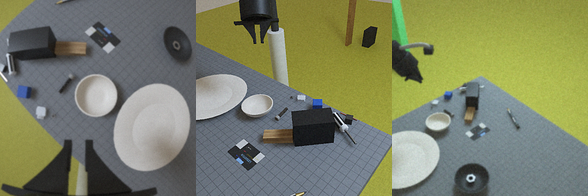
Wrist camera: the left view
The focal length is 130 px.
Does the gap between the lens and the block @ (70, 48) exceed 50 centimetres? Nope.
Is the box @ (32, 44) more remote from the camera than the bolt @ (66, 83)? Nope.
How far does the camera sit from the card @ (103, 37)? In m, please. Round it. 0.32 metres.
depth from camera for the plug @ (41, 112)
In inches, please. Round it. 12 inches.
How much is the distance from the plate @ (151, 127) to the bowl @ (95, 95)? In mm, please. 176 millimetres.
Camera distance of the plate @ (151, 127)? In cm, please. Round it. 33 centimetres.
